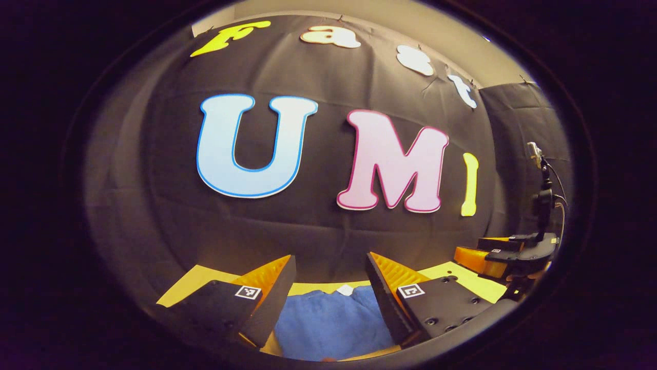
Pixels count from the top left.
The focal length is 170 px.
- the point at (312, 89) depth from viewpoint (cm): 40.6
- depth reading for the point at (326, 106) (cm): 42.0
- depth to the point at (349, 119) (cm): 43.2
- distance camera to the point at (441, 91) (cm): 51.0
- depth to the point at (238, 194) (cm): 39.1
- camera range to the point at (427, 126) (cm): 48.9
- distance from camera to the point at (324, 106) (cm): 41.9
